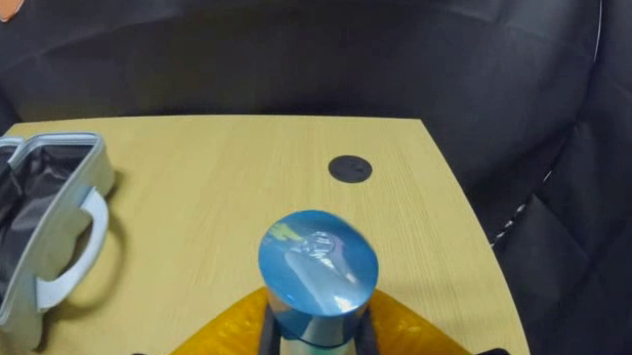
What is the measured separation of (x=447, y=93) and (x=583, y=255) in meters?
0.573

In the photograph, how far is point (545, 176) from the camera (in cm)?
73.3

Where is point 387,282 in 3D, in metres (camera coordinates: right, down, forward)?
(0.065, 0.106, 0.282)

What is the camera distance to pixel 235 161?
1.429 feet

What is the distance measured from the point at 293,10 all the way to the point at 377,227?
39.6cm

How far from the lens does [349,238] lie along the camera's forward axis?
9.5 cm

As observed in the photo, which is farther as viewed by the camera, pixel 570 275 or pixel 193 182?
pixel 570 275

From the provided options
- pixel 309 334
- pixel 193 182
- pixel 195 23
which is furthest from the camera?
pixel 195 23

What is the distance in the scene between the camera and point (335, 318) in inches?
3.24

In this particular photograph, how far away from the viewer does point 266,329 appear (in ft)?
0.347

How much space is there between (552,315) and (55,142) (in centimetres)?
117.1

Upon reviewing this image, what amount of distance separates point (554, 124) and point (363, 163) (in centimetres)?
53.1

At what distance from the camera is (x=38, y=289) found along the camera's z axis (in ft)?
0.683

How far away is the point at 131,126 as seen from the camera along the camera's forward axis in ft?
1.708

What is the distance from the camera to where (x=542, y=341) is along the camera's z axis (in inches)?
26.82

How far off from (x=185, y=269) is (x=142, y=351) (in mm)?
102

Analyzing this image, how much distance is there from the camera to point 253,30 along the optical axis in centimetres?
49.5

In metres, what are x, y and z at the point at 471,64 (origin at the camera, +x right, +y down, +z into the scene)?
(0.284, -0.231, 0.533)

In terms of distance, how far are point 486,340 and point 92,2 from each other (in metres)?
0.774

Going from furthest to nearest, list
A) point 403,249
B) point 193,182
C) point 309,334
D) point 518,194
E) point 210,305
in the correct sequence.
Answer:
point 518,194 → point 193,182 → point 403,249 → point 210,305 → point 309,334

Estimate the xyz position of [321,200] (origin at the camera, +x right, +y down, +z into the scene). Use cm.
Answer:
(0.6, 2.8, 37.6)

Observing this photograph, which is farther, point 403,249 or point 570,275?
point 570,275
